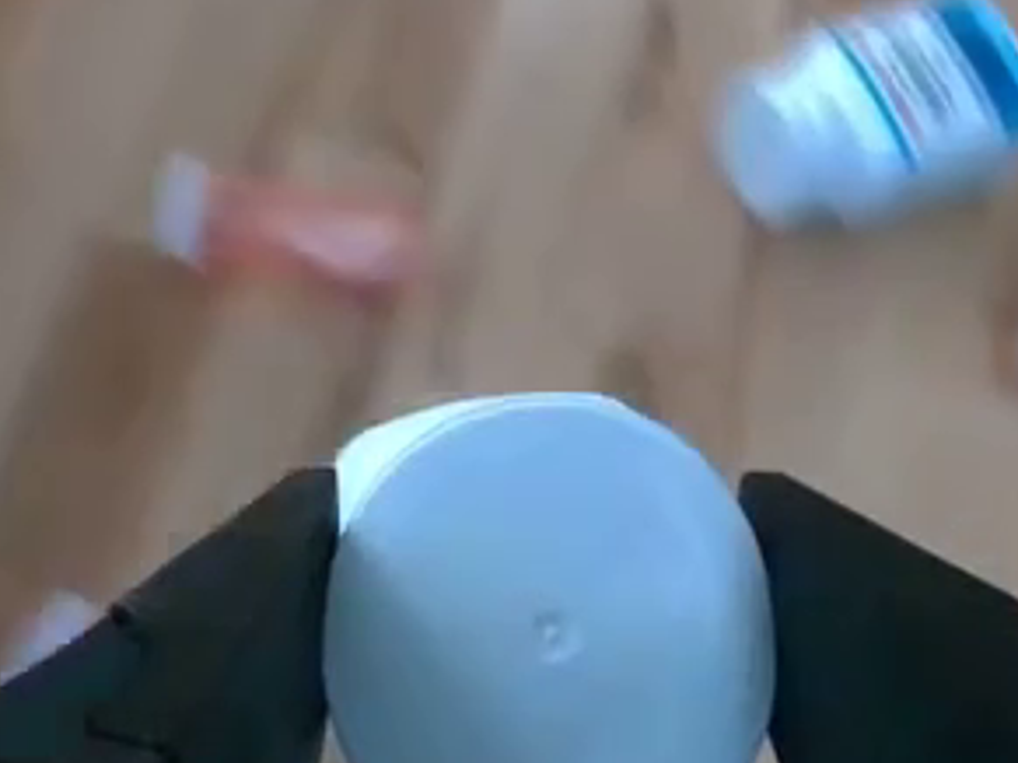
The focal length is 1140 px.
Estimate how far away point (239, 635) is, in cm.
7.1
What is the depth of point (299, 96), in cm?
33.4
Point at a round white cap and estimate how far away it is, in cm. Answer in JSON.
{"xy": [543, 617], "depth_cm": 8.9}
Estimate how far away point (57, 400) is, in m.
0.29
